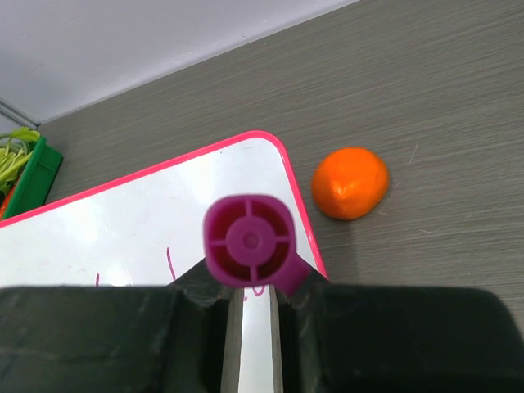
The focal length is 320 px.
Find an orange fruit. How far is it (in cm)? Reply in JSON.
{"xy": [350, 182], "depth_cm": 32.5}
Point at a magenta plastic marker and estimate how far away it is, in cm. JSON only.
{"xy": [250, 241], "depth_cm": 6.4}
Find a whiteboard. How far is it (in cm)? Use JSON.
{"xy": [129, 231], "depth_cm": 27.4}
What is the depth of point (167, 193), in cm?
26.2
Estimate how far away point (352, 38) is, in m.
0.49
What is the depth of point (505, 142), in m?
0.33
